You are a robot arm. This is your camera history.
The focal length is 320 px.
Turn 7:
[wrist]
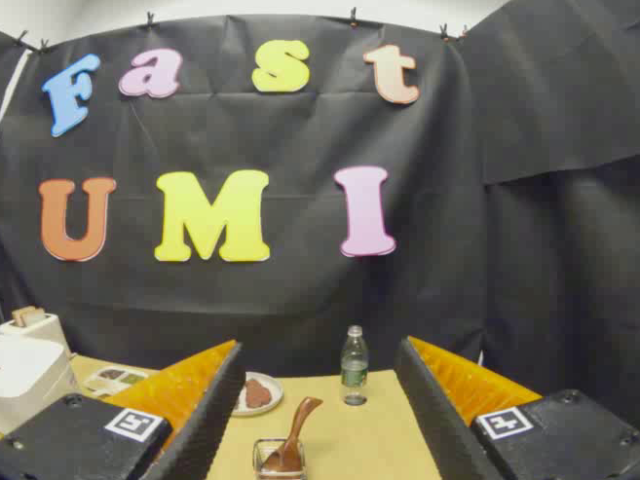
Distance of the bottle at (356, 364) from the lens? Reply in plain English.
The bottle at (356, 364) sits about 648 mm away.
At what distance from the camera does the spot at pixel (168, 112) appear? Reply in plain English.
I'd estimate 849 mm.
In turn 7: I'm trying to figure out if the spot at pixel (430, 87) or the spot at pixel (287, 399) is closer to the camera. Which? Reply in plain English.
That would be the spot at pixel (287, 399).
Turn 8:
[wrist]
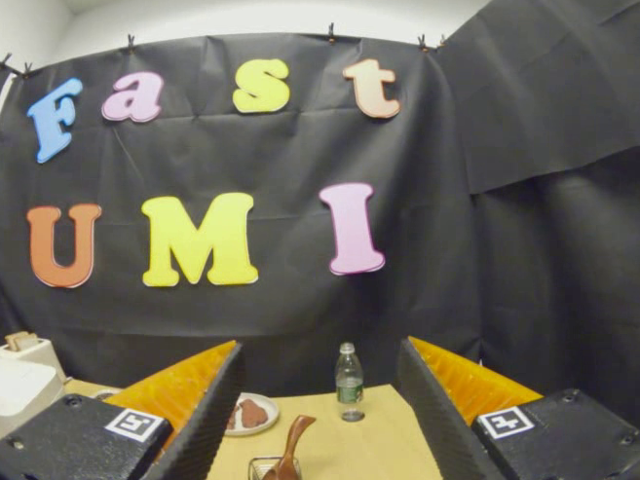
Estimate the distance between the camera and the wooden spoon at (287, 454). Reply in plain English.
Close to 368 mm.
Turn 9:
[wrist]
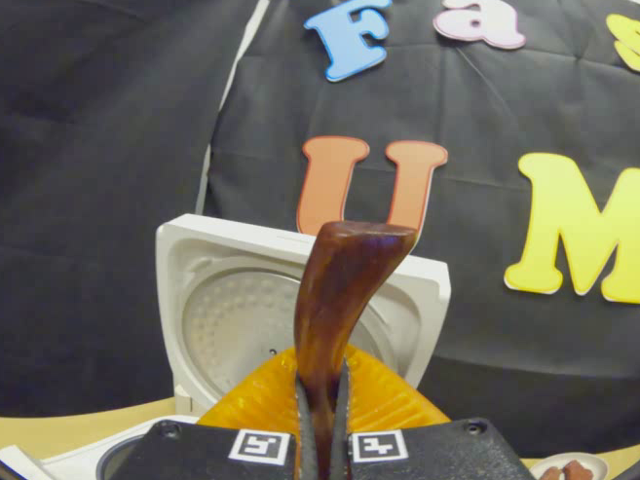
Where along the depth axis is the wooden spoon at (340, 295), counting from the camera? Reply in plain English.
I'd say 92 mm.
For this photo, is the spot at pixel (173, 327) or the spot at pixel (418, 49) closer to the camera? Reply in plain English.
Should be the spot at pixel (173, 327).
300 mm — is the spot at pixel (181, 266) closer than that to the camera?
Yes.
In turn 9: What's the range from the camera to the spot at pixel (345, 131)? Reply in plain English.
Looks like 617 mm.
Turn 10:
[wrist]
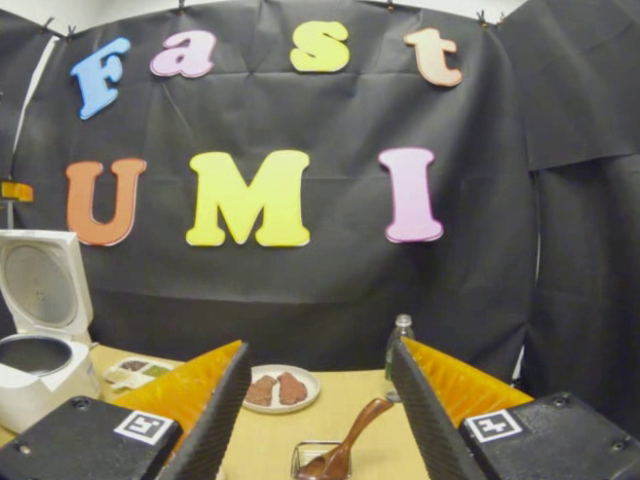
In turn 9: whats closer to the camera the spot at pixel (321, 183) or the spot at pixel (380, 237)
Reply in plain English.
Looks like the spot at pixel (380, 237).
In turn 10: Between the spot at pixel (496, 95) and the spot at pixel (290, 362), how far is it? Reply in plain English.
I'd say 1197 mm.
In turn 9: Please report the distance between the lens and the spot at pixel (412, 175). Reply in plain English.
Somewhere near 559 mm.
